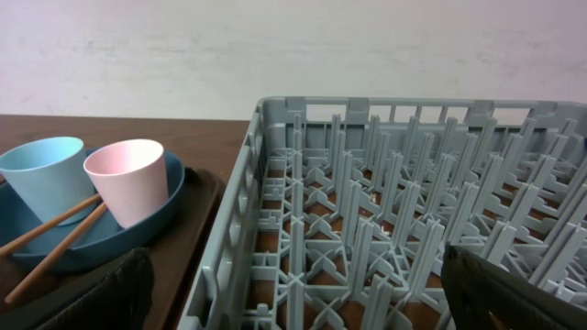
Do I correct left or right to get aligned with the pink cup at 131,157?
Left, as far as I can tell.
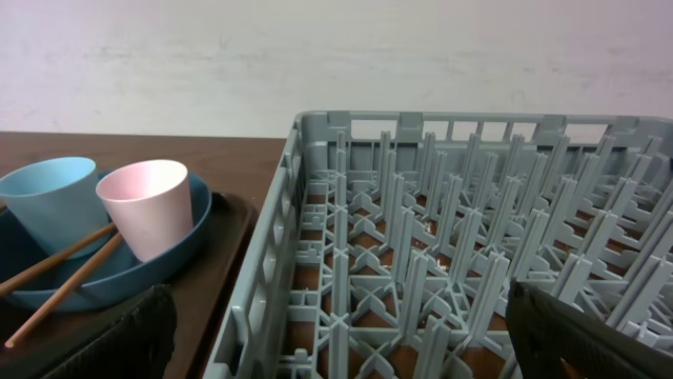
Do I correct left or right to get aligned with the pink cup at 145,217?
Left, as far as I can tell.
